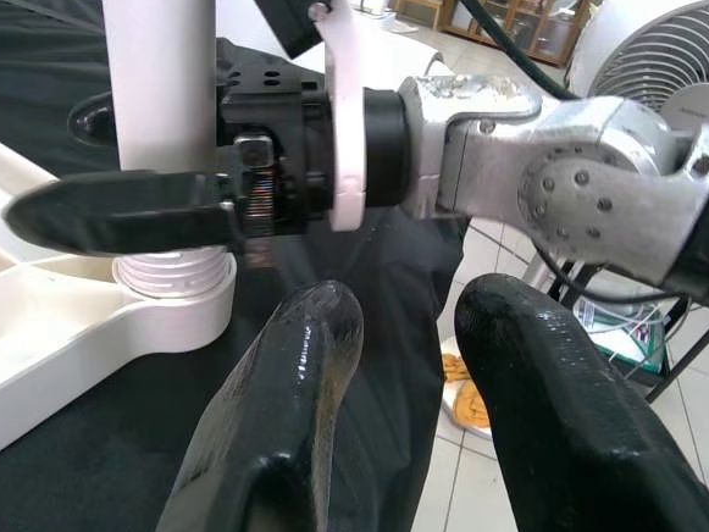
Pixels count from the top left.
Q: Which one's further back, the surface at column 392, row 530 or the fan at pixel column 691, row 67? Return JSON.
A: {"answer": "fan at pixel column 691, row 67"}
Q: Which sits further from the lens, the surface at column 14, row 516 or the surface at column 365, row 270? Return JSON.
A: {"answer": "surface at column 365, row 270"}
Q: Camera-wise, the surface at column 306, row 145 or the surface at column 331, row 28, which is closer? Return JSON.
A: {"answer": "surface at column 331, row 28"}
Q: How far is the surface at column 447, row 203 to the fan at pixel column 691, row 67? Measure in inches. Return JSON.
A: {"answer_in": 12.0}
